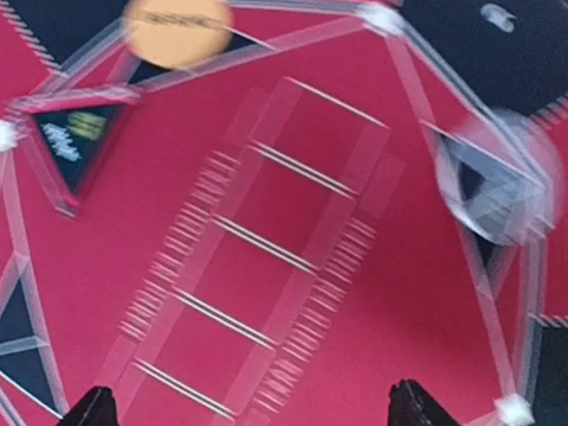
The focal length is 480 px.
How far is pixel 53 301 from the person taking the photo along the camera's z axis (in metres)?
0.206

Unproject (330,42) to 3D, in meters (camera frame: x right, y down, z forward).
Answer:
(0.023, -0.082, 0.222)

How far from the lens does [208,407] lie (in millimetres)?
202

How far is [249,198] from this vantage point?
8.40 inches

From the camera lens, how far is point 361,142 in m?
0.217

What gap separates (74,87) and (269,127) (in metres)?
0.100

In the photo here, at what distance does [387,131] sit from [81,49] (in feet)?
0.520

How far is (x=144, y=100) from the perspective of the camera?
218mm

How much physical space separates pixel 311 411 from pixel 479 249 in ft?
0.346

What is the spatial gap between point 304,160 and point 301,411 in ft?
0.369

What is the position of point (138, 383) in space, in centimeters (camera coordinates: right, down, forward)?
(-6.5, 7.8, 20.3)

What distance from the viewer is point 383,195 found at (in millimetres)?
214

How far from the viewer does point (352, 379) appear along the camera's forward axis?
20.5 centimetres

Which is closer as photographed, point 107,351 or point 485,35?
point 107,351

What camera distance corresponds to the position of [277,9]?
0.224 metres

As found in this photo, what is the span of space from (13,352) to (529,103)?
0.286 meters

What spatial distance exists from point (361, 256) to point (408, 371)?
0.057 meters

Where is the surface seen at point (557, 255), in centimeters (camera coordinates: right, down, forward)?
(13.5, 2.3, 21.2)

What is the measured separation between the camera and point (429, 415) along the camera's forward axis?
0.270ft
